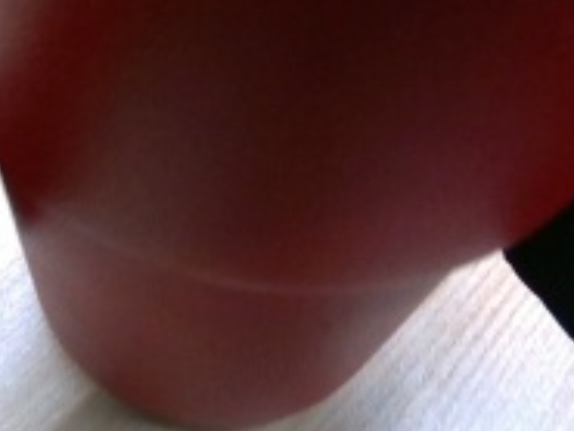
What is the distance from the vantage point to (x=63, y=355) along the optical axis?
0.125m

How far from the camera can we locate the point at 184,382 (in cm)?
9.9

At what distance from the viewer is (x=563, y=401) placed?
0.142 meters

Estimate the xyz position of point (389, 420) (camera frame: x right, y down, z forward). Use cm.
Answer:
(1.8, 3.8, 13.3)

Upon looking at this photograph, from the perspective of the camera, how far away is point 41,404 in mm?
121

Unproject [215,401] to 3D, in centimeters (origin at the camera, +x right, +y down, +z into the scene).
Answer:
(-1.1, 2.6, 9.8)

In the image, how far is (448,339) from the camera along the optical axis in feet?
0.474

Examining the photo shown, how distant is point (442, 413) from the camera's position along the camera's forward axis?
0.136 m

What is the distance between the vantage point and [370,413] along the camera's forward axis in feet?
0.435

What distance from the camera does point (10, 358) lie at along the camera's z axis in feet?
0.406

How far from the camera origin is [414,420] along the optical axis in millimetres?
134
